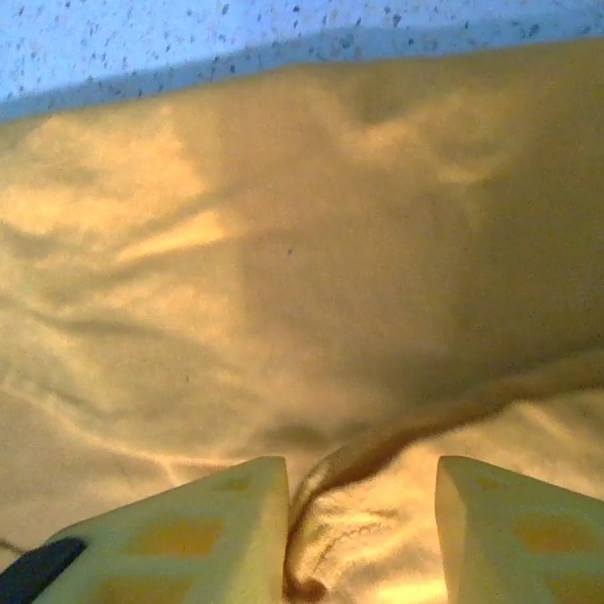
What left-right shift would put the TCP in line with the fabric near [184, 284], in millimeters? 54 mm left, approximately.
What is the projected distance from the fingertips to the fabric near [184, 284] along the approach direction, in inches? The fabric near [184, 284]: 3.0 in.
